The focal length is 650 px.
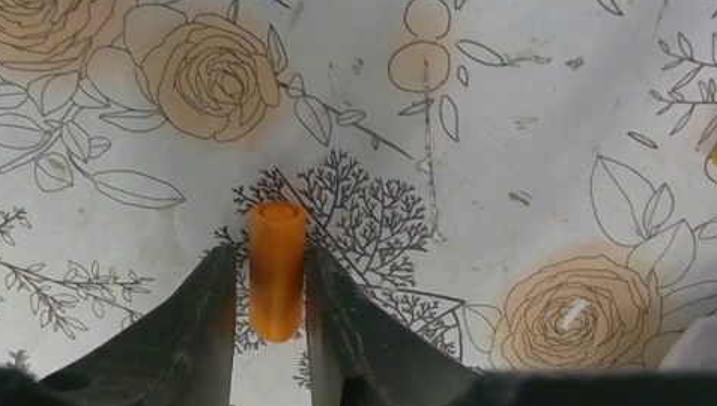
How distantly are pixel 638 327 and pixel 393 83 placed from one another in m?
0.089

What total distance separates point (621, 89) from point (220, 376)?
3.95 inches

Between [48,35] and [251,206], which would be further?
[251,206]

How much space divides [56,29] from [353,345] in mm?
87

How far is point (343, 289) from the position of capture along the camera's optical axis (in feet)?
0.374

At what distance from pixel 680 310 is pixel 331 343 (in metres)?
0.114

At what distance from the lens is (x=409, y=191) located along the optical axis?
5.82 inches

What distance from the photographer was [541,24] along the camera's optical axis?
5.33 inches

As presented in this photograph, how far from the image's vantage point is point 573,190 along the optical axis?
0.152m

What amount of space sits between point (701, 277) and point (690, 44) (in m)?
0.058

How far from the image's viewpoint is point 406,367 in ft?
0.267

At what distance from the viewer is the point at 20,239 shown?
0.142 metres

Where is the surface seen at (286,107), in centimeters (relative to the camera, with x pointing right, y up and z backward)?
(-1.6, 2.0, -13.6)

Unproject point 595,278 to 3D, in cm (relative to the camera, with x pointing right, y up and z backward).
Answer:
(5.5, -1.8, -16.3)

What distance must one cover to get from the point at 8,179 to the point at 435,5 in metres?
0.099

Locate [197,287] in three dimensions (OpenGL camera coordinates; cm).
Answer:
(-2.8, -1.5, -11.2)

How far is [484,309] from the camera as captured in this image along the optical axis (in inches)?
6.45

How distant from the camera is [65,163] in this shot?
0.444 ft

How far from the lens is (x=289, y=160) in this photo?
0.141 m

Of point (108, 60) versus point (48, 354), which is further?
point (48, 354)

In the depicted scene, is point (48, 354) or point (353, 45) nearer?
point (353, 45)
